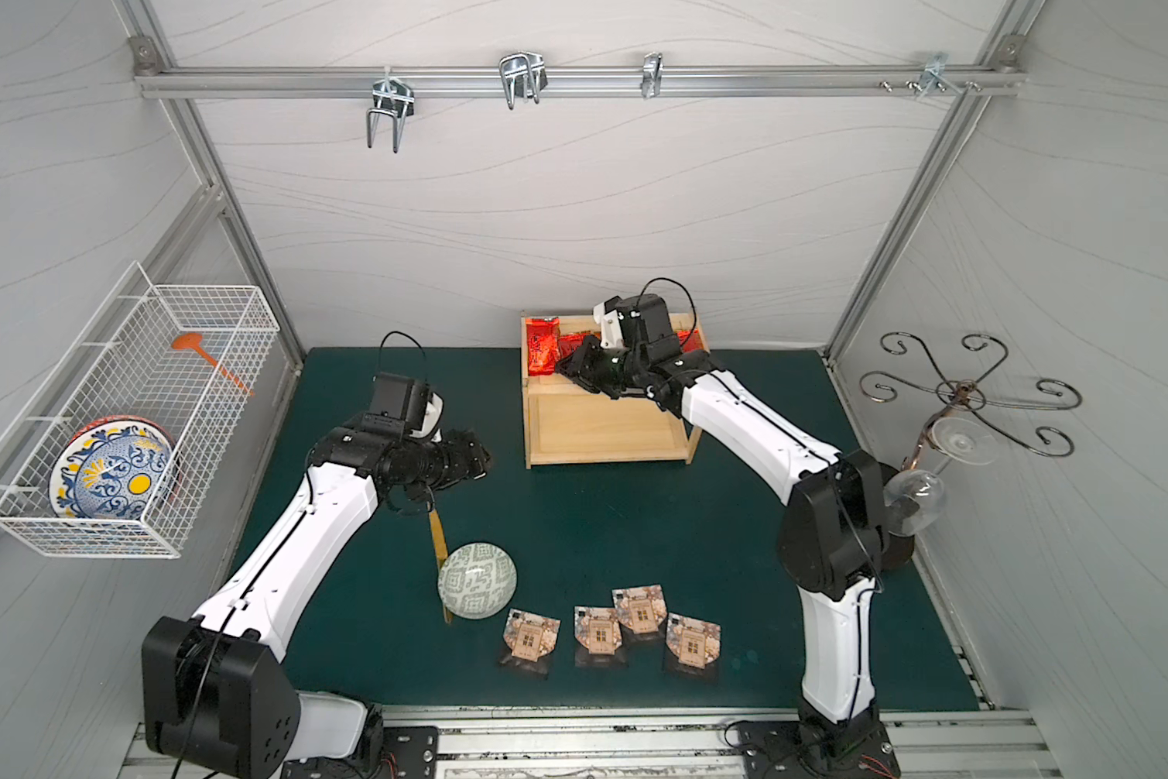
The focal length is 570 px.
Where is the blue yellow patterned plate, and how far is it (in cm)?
(123, 466), 63.6 cm
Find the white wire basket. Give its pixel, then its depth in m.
(134, 435), 0.624 m
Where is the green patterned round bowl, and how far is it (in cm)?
(477, 579), 90.2 cm
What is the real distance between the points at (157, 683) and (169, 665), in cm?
1.9
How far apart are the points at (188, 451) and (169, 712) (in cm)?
29.3
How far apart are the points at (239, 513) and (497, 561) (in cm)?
50.9
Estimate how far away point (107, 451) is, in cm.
62.6
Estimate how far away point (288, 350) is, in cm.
122.4
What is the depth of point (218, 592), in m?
0.445
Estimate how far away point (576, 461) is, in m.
1.045
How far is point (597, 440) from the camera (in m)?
1.073
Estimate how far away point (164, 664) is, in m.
0.407
